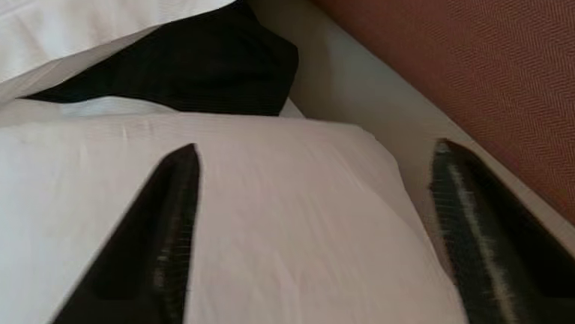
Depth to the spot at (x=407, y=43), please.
Estimated at 51.4 centimeters.
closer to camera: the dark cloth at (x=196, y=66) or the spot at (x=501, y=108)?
Pretty sure it's the spot at (x=501, y=108).
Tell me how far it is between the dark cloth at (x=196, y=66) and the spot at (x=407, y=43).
Best guess: 25.1 centimeters.
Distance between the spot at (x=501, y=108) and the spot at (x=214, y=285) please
Looks like 31.4 centimeters.
